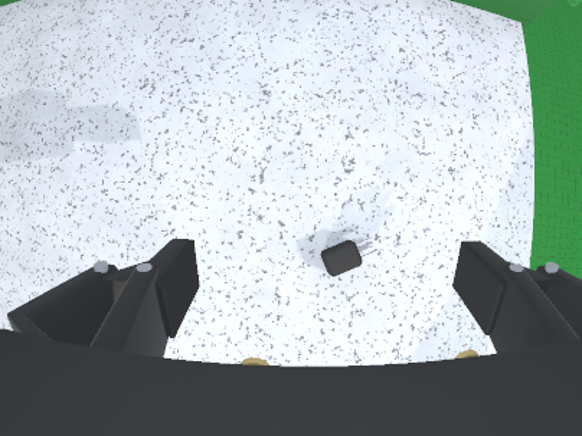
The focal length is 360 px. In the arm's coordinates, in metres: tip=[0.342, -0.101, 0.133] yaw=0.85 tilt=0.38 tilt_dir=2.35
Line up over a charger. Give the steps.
Charger: pixel (345, 256)
Going straight down, the gripper lands at: (306, 242)
Gap right in the picture ≈ 0.033 m
Gap up in the picture ≈ -0.011 m
Picture right, in the arm's axes = (cos(yaw), sin(yaw)) = (cos(0.85), sin(0.85)) = (0.660, 0.751)
Picture up, in the arm's axes = (-sin(yaw), cos(yaw)) = (-0.751, 0.660)
Move = gap right * picture right + gap up * picture up = 0.033 * (0.660, 0.751) + (-0.011) * (-0.751, 0.660) = (0.030, 0.018) m
Target = tip + move = (0.342, -0.101) + (0.030, 0.018) = (0.372, -0.083) m
Length of the move = sqrt(0.030^2 + 0.018^2) = 0.035 m
Lined up already (within 0.02 m)? 0.035 >= 0.02, so no
